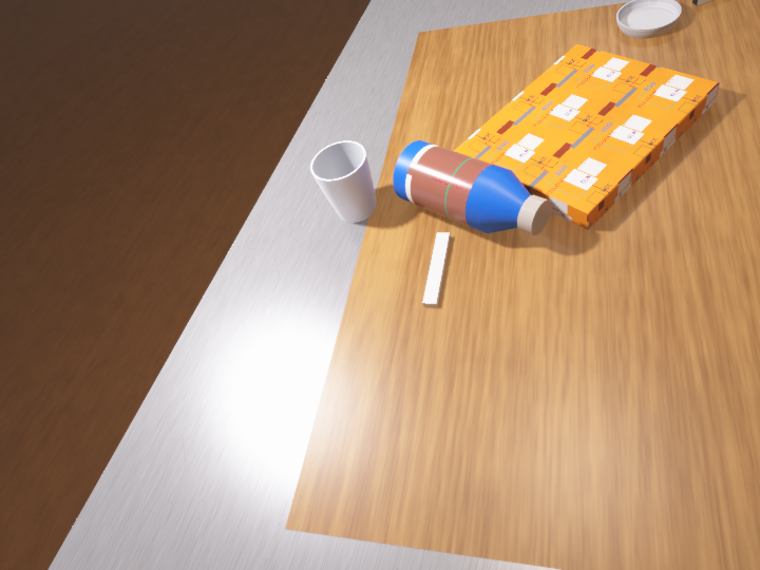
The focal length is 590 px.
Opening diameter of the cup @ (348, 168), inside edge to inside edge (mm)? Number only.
49
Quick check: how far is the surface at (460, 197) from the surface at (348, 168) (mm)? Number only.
132
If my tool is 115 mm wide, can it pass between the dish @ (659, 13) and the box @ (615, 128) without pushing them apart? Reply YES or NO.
NO
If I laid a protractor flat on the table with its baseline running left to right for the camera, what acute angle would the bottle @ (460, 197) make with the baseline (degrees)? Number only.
40
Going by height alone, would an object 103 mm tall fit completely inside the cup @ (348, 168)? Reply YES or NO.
NO
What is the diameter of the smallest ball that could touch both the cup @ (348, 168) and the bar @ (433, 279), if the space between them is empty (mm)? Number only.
74
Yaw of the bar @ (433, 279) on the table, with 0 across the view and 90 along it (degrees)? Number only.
78
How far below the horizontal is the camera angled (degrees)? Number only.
50
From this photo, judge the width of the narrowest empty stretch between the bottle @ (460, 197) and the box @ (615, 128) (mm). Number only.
7
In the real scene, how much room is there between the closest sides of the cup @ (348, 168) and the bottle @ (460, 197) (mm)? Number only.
23
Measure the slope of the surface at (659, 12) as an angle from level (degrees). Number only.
2
